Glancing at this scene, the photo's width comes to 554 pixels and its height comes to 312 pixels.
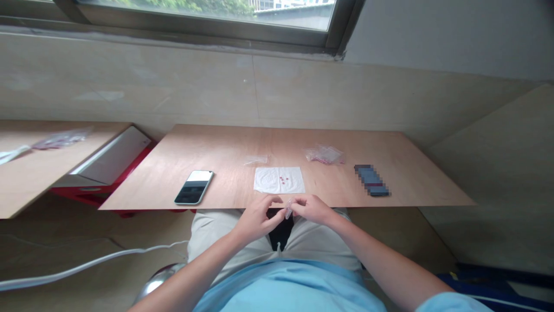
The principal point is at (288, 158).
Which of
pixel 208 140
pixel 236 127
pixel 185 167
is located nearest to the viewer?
pixel 185 167

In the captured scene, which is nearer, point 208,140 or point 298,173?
point 298,173

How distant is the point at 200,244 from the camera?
37.0 centimetres

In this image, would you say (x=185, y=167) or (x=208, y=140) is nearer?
(x=185, y=167)

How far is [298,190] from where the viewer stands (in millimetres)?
488

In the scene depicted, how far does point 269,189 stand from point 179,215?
0.801m

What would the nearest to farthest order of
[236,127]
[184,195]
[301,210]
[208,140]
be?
[301,210]
[184,195]
[208,140]
[236,127]

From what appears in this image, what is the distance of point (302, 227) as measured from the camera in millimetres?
454

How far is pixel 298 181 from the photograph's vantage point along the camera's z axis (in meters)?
0.515

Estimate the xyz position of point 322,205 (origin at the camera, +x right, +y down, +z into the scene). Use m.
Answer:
(0.083, 0.153, 0.345)

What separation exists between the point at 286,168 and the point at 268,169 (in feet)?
0.228

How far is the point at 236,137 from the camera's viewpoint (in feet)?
2.203

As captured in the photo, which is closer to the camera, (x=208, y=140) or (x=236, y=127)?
(x=208, y=140)

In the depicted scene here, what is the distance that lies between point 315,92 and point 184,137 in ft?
2.053

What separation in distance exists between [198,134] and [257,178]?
420mm

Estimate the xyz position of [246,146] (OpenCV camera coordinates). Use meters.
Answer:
(-0.190, -0.065, 0.628)

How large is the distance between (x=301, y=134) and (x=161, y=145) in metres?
0.620

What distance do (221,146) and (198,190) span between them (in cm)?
26.5

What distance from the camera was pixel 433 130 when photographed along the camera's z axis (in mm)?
743

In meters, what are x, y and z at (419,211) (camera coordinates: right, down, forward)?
(0.958, 0.518, 1.034)

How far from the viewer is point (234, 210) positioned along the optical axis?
1.434ft

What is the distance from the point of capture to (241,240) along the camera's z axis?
0.282 meters

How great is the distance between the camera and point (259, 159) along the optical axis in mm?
570
